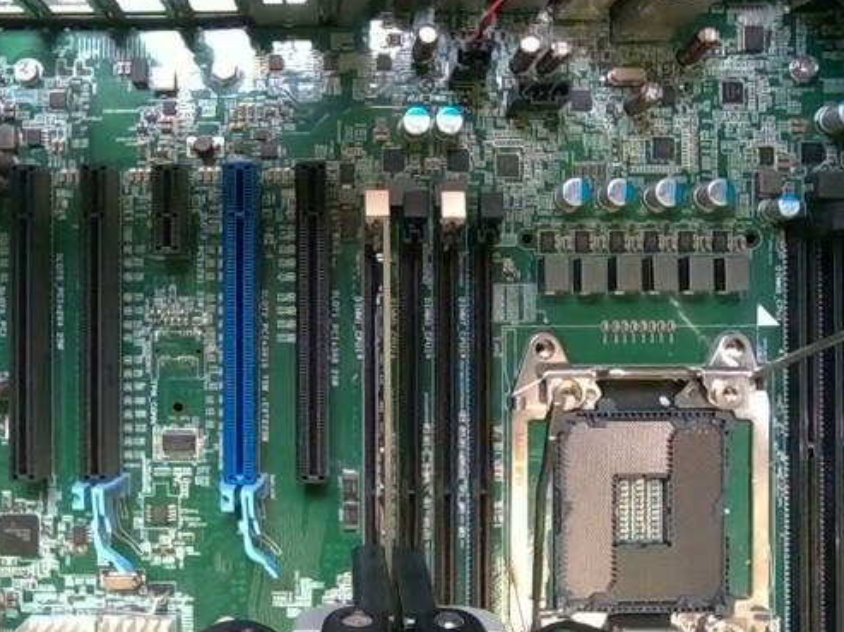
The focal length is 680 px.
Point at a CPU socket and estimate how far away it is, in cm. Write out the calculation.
Position in the image: (642, 514)
Opposite edges: (641, 413), (641, 610)
Size in the image = 610 - 413 = 197 px
True size ≈ 5.7 cm
Depth = focal length · true size / size in the image = 680 · 5.7 / 197 = 19.7 cm
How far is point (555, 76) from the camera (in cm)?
19.8
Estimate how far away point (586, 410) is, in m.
0.195
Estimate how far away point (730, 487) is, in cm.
19.7
